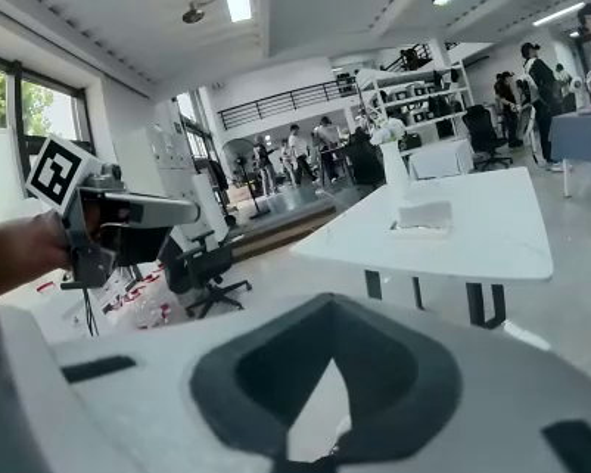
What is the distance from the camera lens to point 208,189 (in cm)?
331.2

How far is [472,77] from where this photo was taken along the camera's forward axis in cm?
326.8

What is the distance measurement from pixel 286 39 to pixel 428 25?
2840 millimetres

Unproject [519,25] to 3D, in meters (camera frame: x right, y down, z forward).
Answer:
(4.593, -4.224, 1.768)

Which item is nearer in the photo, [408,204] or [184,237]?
[408,204]

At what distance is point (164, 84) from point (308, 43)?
2369 mm

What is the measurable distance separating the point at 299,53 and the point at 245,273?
3.290 m

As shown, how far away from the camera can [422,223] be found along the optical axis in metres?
0.532

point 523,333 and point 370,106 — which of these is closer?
point 523,333

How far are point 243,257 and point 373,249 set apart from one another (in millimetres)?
2668

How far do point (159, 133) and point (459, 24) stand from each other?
549.4cm

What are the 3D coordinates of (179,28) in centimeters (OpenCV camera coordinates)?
(-143.2, -216.2, 169.6)

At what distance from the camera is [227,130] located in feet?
14.550

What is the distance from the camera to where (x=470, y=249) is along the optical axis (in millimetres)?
370

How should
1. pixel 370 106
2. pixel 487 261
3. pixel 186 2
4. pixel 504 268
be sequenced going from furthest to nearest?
pixel 370 106, pixel 186 2, pixel 487 261, pixel 504 268

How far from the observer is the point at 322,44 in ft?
8.850

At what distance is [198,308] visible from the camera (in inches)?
83.96

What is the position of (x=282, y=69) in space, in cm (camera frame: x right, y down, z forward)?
(-41.7, -349.1, 390.9)

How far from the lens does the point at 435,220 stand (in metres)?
0.506

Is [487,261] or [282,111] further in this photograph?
[282,111]

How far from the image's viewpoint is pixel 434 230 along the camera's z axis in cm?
47.5

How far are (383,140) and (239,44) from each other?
9.986 ft

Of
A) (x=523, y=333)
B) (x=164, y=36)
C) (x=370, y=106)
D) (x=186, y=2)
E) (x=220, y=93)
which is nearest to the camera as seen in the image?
(x=523, y=333)
